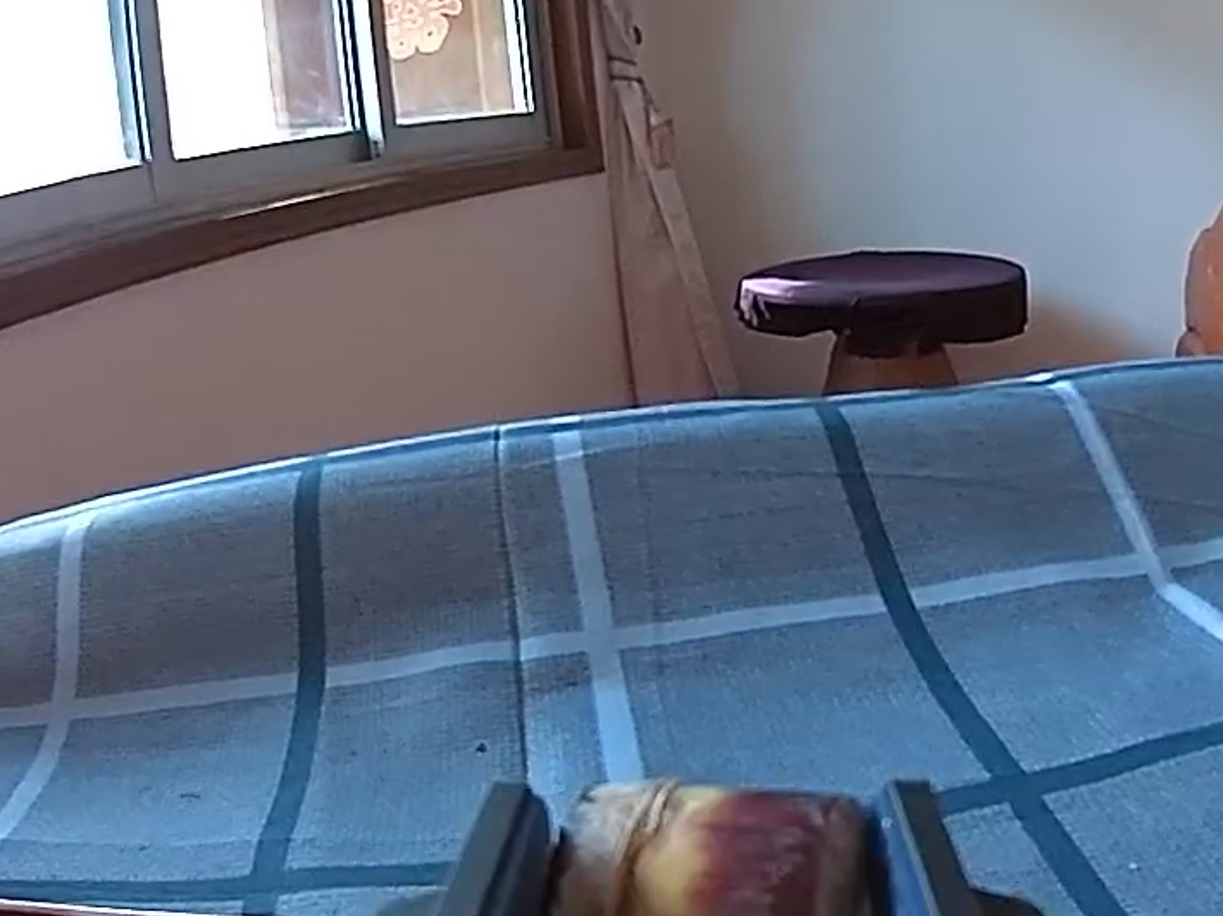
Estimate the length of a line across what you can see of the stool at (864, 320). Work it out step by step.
True size ~ 55.9 cm
Edges: (747, 327), (1026, 311)
Apparent size = sqrt((1026 - 747)**2 + (327 - 311)**2) = 279 px
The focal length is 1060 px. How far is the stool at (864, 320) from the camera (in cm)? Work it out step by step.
Distance from the camera = focal length * true size / apparent size = 1060 * 55.9 / 279 = 212.4 cm
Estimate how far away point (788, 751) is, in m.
0.305
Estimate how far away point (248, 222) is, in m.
1.358
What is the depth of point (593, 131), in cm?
227.2
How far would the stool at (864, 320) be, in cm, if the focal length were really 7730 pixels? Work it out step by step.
Distance from the camera = focal length * true size / apparent size = 7730 * 55.9 / 279 = 1548.8 cm
